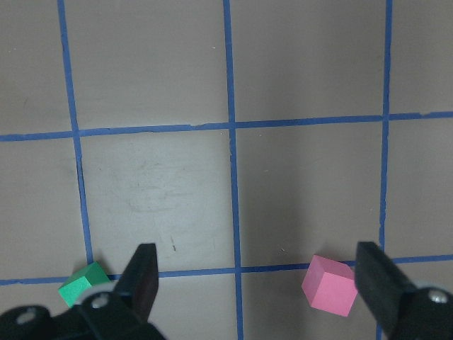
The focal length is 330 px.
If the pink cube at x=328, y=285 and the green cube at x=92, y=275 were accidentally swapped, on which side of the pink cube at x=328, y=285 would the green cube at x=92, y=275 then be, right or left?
Right.
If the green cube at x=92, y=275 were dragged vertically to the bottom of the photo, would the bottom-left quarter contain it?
Yes.
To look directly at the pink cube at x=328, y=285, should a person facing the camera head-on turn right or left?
Left.
